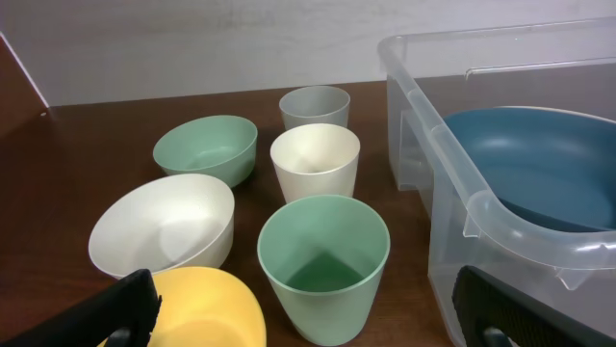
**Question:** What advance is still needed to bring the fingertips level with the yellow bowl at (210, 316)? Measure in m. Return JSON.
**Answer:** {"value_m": 0.09}

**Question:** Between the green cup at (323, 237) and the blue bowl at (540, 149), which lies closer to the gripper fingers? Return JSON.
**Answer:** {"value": "green cup"}

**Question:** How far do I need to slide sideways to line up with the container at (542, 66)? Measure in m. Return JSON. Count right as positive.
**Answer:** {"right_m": 0.24}

